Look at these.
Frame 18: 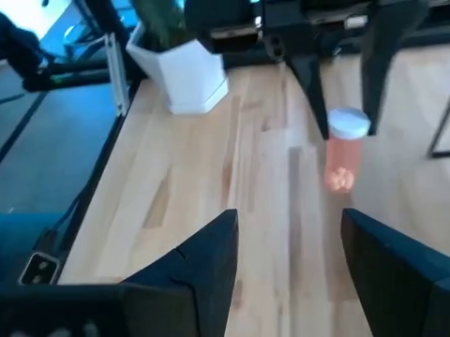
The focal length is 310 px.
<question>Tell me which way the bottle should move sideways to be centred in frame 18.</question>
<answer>Left.</answer>
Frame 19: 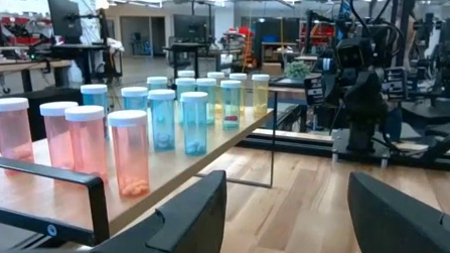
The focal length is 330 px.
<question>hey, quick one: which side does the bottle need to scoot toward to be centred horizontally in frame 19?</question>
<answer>Right.</answer>
